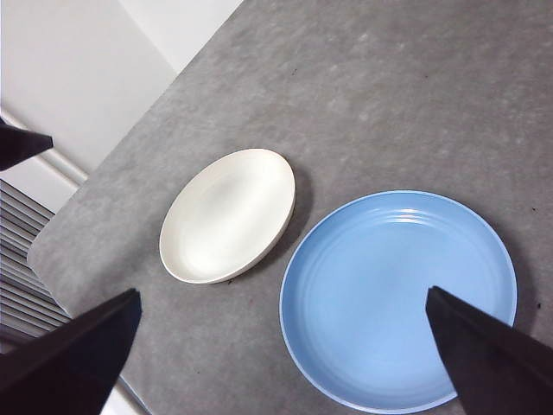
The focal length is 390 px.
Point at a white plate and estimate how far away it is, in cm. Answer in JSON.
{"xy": [229, 215], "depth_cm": 50.8}
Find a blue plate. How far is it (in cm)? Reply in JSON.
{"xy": [397, 298], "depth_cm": 34.1}
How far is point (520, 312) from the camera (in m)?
0.299
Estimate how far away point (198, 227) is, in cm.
52.0
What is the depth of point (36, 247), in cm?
70.8
